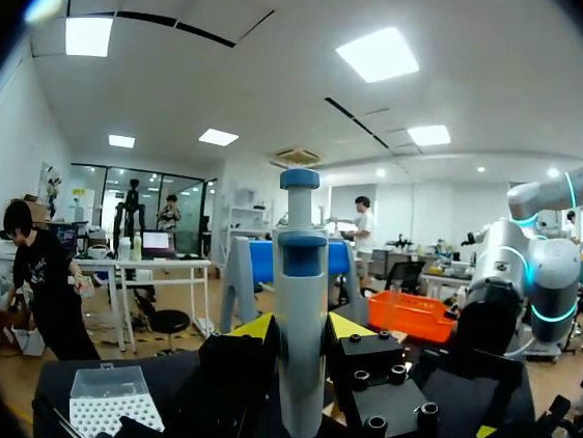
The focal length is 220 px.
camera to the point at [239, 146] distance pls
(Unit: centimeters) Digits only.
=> 411.1
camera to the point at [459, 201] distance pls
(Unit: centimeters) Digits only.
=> 393.2
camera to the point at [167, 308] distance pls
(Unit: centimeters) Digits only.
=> 223.5
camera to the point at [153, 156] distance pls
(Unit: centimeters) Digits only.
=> 446.4
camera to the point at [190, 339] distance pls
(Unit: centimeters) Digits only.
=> 162.0
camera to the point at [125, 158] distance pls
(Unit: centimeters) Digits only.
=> 426.8
